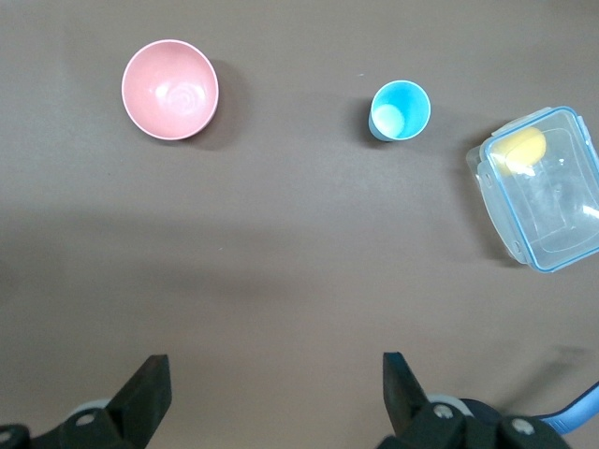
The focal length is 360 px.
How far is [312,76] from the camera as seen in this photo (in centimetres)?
53.6

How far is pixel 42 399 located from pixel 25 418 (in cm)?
4.3

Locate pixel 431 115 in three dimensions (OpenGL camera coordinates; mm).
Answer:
(194, 165, -538)

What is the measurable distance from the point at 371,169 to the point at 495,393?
41.1cm

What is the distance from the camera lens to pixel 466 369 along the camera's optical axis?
0.57 m

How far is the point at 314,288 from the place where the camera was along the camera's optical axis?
0.56 metres

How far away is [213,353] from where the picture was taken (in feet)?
1.89

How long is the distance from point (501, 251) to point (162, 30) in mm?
612

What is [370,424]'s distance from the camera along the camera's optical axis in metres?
0.58

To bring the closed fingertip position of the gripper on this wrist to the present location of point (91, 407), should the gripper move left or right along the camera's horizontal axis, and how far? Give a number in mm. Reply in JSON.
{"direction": "left", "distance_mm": 53}

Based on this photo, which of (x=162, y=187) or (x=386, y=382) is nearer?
(x=386, y=382)

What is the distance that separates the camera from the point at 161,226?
560 millimetres

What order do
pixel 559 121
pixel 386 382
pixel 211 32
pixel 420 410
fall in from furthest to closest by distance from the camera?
1. pixel 211 32
2. pixel 559 121
3. pixel 386 382
4. pixel 420 410

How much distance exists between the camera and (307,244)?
559mm

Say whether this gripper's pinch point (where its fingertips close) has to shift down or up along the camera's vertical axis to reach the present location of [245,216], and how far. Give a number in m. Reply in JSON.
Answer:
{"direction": "up", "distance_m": 0.074}

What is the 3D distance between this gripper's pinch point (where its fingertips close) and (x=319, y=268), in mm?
400

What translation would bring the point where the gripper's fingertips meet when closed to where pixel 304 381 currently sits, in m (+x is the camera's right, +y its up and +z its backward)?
(0.015, -0.190, -0.416)

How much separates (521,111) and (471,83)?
0.286ft

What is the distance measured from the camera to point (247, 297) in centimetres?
56.8

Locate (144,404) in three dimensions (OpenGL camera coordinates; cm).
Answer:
(-5.5, -6.2, -12.5)

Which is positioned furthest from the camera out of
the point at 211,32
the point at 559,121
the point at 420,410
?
the point at 211,32

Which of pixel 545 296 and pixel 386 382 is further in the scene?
pixel 545 296

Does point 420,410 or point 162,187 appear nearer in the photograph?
point 420,410

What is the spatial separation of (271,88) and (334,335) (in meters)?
0.39

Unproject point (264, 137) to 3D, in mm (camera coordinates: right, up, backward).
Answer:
(-56, 133, -545)

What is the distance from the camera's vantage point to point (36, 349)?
58.1 cm

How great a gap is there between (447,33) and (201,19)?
0.36 m
